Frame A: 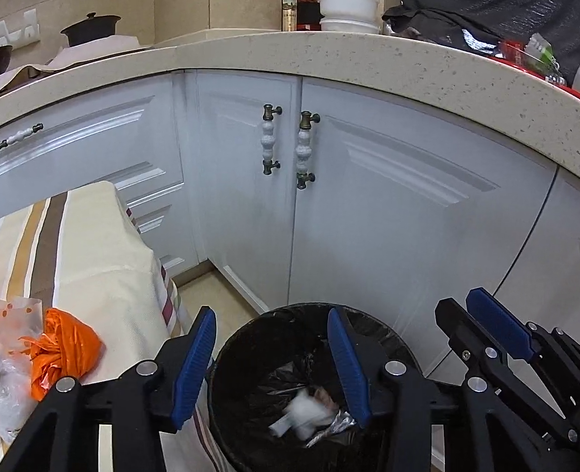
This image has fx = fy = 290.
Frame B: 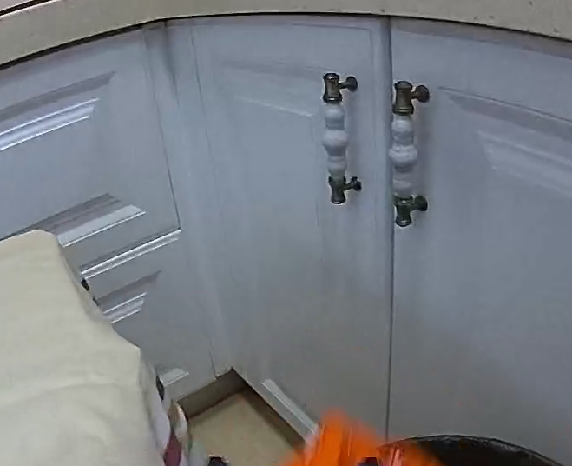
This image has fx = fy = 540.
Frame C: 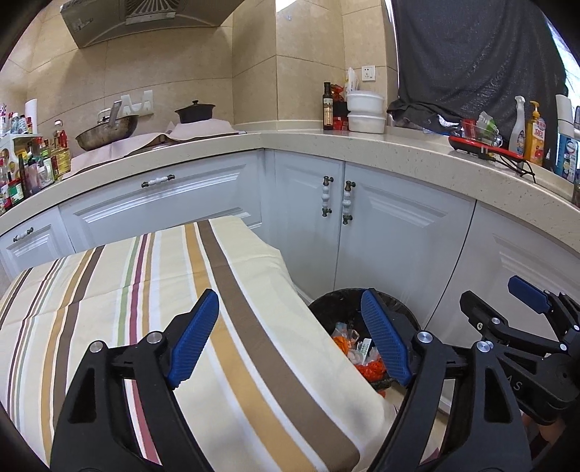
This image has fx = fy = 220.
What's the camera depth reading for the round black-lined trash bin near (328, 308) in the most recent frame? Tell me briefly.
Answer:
Its depth is about 0.533 meters.
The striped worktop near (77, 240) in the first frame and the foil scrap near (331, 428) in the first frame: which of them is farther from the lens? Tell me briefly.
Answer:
The foil scrap lies farther out.
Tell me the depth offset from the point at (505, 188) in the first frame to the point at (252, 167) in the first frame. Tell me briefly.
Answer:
The gap is 0.310 meters.
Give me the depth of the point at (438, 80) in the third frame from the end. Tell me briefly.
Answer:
Roughly 0.206 meters from the viewpoint.
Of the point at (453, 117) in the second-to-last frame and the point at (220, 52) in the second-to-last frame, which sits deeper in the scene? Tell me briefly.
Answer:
The point at (220, 52) in the second-to-last frame.
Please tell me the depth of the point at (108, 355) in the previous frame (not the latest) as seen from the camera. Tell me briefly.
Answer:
That's 0.244 meters.
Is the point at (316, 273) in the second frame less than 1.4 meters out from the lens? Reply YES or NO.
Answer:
YES
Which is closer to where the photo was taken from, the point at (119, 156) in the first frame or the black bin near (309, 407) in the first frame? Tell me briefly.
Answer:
Closer: the black bin near (309, 407) in the first frame
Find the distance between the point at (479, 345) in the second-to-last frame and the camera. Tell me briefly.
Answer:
Roughly 0.425 meters from the viewpoint.
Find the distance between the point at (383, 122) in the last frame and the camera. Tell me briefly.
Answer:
The camera is 0.855 meters from the point at (383, 122) in the last frame.
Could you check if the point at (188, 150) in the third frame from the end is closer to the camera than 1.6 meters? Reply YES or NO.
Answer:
YES
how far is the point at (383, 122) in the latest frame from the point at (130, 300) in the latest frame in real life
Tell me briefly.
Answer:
I get 1.072 meters.
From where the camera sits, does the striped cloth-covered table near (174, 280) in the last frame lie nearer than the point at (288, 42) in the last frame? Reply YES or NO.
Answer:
YES
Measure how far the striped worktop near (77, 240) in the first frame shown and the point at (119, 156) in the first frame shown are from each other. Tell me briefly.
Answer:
My estimate is 0.449 meters.
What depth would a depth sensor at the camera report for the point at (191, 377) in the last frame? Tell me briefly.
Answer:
It's roughly 0.175 meters from the lens.
